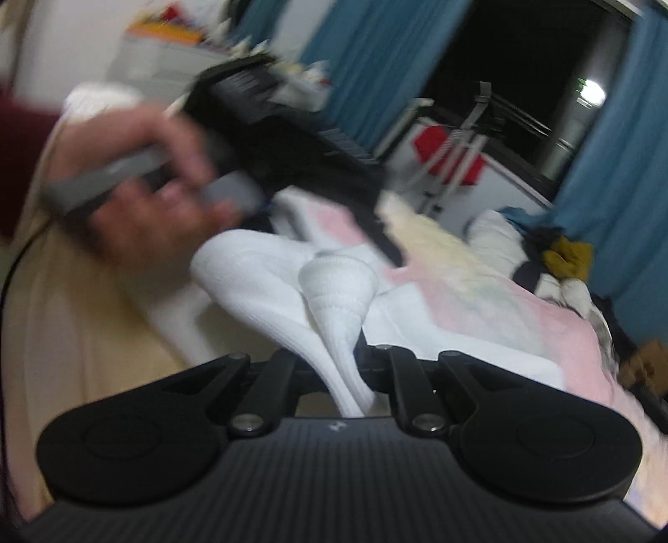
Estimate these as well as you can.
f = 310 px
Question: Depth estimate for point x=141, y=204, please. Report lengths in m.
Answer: The depth is 0.161 m.

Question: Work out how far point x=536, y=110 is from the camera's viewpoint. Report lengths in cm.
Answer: It's 142.3 cm away.

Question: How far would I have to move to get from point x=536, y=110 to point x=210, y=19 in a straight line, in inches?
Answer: They're about 75.1 in apart.

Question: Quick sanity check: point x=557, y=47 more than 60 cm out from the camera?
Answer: yes

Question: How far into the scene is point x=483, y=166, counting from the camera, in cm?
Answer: Point x=483, y=166 sits about 150.6 cm away.

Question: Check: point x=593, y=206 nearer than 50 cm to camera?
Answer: no

